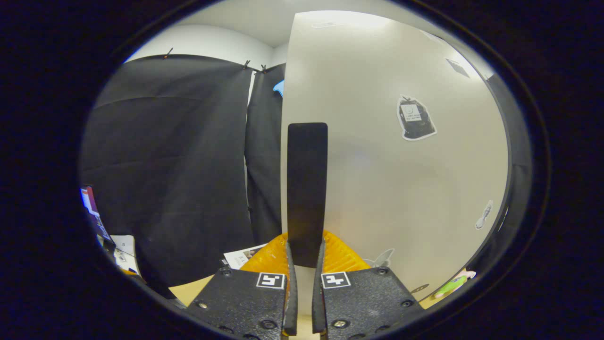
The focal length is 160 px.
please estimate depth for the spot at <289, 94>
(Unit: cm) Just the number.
16.8
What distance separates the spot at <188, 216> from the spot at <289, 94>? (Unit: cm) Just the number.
92.0
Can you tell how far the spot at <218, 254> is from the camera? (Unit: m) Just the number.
0.716
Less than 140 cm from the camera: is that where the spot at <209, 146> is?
yes
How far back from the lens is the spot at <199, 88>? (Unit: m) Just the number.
0.669
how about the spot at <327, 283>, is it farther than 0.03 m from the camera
yes
